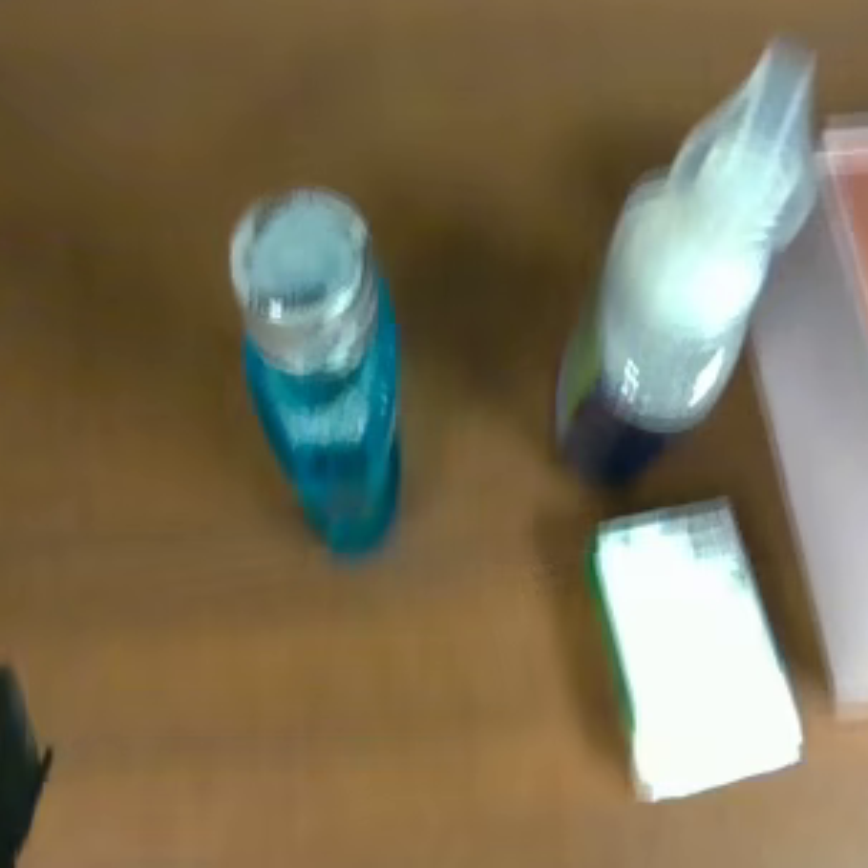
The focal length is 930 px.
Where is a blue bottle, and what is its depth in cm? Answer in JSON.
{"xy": [322, 382], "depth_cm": 22.9}
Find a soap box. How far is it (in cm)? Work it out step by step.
Pixel: (697, 645)
Edges: (662, 509), (724, 783)
Apparent size = sqrt((724 - 662)^2 + (783 - 509)^2) = 281 px
Actual size ≈ 9.5 cm
Depth = focal length * actual size / apparent size = 930 * 9.5 / 281 = 31.4 cm
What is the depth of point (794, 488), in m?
0.377
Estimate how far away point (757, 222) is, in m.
0.248
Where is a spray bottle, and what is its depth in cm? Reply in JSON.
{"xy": [674, 296], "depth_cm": 25.9}
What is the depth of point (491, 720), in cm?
34.0
